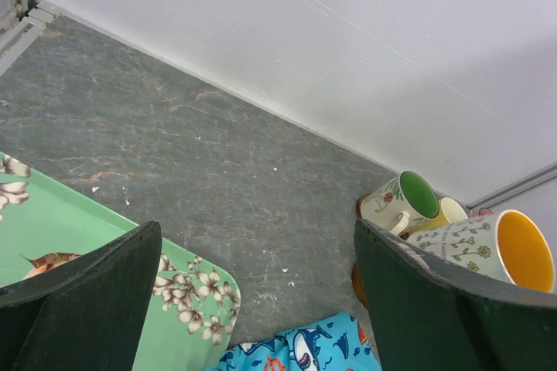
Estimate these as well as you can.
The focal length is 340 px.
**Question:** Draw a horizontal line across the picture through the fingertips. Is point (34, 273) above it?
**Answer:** No.

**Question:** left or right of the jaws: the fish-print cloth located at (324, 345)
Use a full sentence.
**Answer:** The fish-print cloth is positioned to the gripper's right.

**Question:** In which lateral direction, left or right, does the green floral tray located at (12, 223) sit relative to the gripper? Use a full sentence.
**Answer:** With the gripper as reference, the green floral tray sits to the left.

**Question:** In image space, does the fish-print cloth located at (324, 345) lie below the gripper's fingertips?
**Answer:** Yes.

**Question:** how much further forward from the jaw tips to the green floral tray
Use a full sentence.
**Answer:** The axial distance from the jaws to the green floral tray is 139 mm.

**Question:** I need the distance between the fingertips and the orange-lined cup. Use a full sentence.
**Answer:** Distance from the claw tips to the orange-lined cup is estimated at 264 mm.

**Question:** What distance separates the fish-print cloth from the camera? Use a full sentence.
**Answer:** The fish-print cloth is at a depth of 463 mm.

